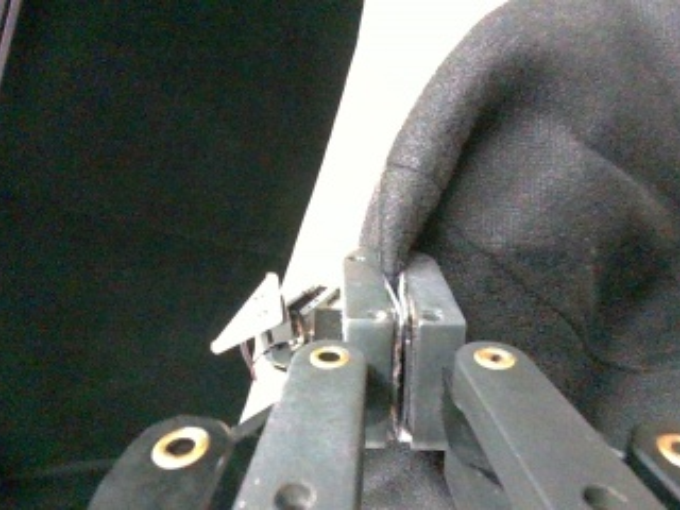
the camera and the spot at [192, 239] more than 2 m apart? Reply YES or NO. NO
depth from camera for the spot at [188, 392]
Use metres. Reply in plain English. I'd say 1.50 m.
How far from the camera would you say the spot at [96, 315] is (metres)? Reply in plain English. About 1.26 m.
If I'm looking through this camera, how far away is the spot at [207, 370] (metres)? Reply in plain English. 1.52 m, roughly.
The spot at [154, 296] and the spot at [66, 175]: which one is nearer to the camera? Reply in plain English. The spot at [66, 175] is nearer.
